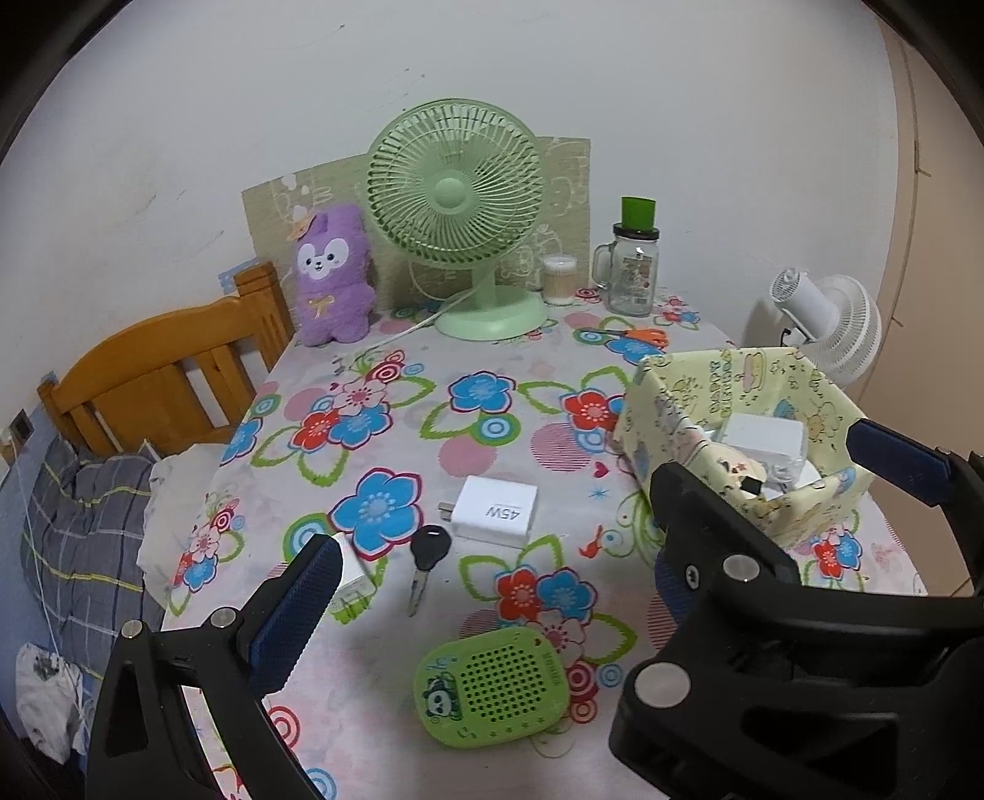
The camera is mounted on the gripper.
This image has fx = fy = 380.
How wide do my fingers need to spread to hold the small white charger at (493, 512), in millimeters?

Approximately 58 millimeters.

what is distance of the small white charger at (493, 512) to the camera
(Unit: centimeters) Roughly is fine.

The small white charger at (493, 512) sits about 27 centimeters away.

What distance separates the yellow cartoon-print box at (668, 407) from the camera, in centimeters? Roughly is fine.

Maybe 23 centimeters.

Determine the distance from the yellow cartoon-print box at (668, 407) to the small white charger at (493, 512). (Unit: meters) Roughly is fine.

Roughly 0.14 meters in a straight line.

